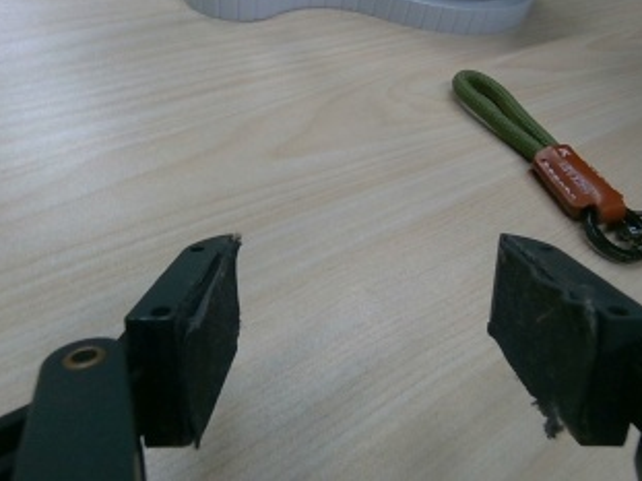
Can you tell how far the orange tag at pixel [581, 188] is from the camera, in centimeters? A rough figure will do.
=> Roughly 18 cm from the viewpoint.
